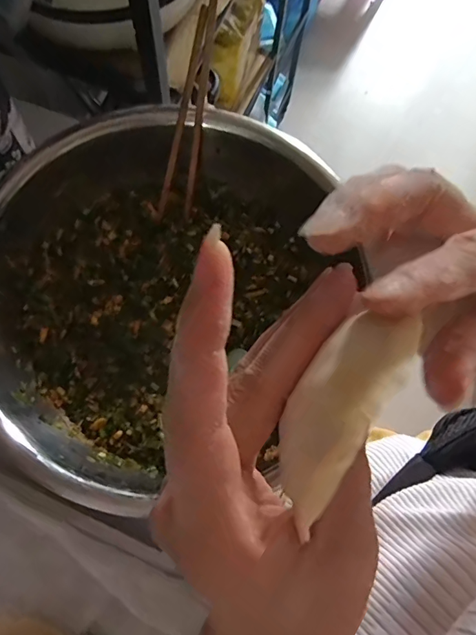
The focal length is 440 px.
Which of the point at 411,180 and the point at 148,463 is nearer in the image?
the point at 411,180

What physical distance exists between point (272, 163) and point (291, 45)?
45.97 inches

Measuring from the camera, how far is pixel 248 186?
47.4cm

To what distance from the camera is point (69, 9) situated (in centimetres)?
47.8

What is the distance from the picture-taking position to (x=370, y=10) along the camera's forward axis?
1685mm

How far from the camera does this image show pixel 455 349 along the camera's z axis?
141 millimetres

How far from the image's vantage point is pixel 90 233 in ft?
1.475

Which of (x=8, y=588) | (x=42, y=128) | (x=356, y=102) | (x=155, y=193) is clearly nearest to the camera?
(x=8, y=588)

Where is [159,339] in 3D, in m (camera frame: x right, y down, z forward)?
(-0.076, 0.021, 0.424)

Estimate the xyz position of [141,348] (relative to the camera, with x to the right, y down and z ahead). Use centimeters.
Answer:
(-9.3, 3.0, 42.1)

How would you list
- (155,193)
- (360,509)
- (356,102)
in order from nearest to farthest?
1. (360,509)
2. (155,193)
3. (356,102)

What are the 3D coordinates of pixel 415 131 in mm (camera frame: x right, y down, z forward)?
(683, -716, 1749)

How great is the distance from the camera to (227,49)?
869 millimetres

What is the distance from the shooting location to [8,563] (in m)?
0.381

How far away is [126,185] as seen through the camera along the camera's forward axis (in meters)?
0.462

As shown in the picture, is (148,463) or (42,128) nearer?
(148,463)

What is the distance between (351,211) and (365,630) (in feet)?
0.773

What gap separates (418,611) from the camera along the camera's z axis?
239mm

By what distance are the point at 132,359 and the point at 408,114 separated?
5.612 feet

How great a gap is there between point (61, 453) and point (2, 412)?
5.4 centimetres

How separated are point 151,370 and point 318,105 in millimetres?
1576

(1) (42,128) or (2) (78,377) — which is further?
(1) (42,128)

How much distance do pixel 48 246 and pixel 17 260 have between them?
0.031 m
